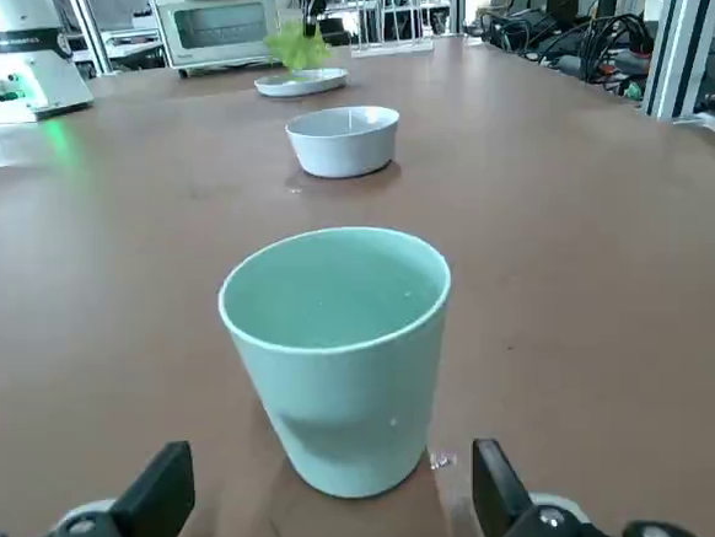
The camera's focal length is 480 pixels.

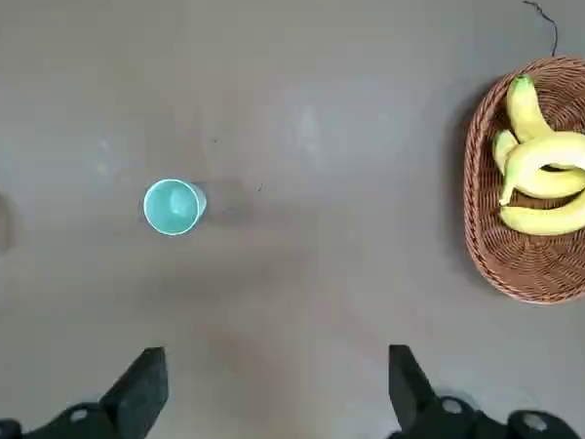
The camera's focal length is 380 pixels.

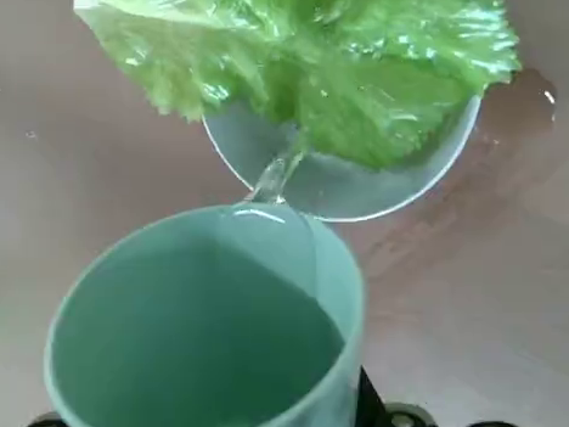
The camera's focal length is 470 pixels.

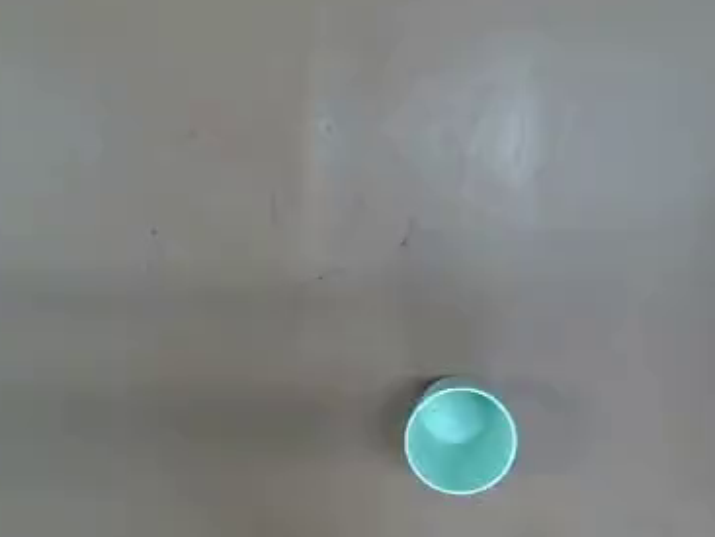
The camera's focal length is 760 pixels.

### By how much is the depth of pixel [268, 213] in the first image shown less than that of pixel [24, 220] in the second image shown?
18.8 cm

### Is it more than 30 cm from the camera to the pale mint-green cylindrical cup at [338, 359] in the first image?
No

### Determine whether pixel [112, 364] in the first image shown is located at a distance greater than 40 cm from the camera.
No

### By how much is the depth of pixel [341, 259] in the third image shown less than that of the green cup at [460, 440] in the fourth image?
46.5 cm

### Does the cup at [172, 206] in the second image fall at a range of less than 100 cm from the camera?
Yes

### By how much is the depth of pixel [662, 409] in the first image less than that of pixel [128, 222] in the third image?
13.1 cm

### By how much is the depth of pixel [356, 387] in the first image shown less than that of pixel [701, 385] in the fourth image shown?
44.0 cm

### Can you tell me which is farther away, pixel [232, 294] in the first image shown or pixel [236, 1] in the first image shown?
Pixel [236, 1] in the first image shown

